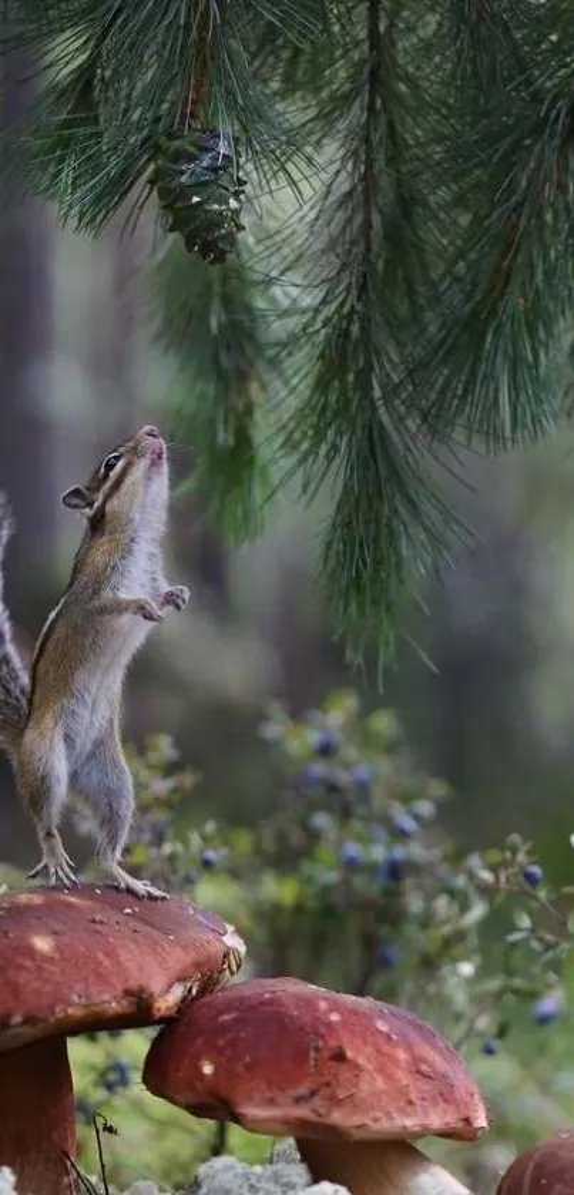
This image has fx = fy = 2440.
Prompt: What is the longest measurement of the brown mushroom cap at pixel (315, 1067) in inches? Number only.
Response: 4.9

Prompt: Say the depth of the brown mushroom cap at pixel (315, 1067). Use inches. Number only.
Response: 36.1

